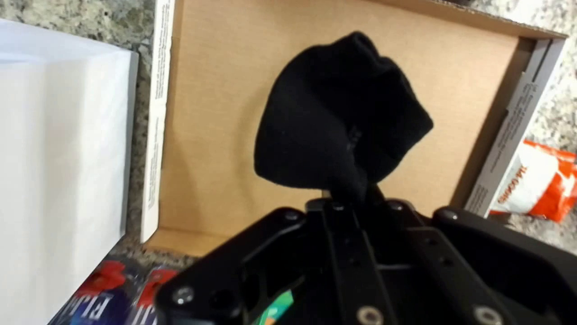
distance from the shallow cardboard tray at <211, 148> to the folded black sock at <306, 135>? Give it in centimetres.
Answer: 26.6 centimetres.
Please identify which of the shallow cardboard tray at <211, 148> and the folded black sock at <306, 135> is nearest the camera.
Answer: The folded black sock.
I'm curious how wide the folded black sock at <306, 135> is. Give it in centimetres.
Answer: 7.0 centimetres.
